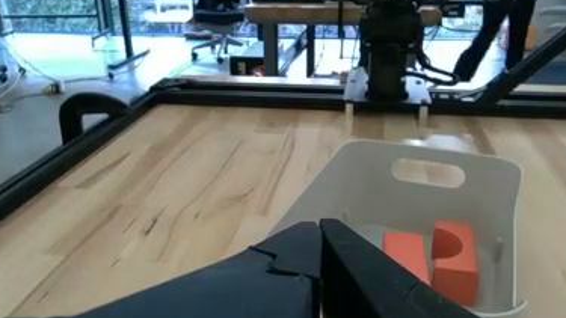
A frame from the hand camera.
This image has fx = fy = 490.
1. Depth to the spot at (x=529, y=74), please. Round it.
69 centimetres
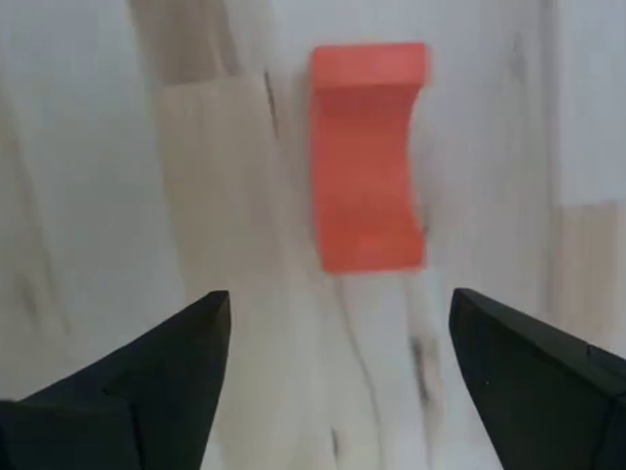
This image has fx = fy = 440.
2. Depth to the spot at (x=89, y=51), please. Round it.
13 centimetres
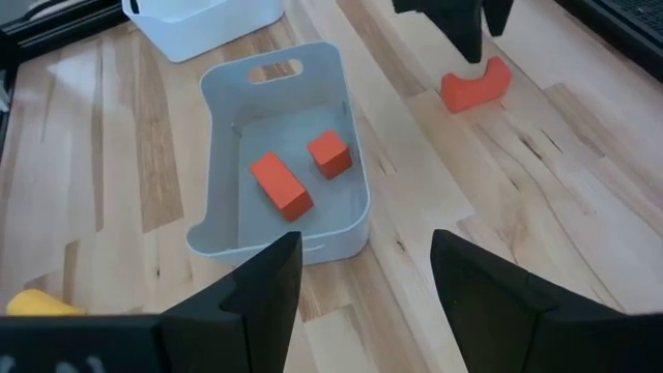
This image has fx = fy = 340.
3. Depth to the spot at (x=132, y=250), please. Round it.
34 centimetres
